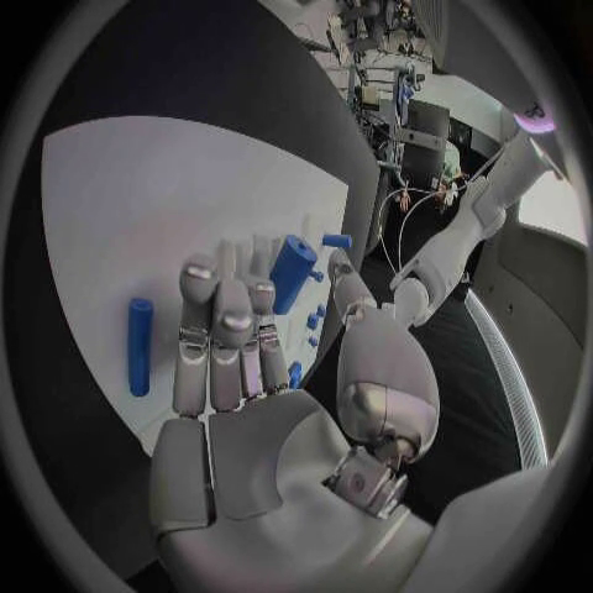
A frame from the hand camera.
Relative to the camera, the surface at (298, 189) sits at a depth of 17.7cm.
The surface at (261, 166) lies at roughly 12.6cm from the camera.
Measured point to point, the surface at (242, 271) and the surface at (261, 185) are 6.3cm apart.
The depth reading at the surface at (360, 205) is 41.9cm.
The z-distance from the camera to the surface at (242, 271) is 14.6cm.
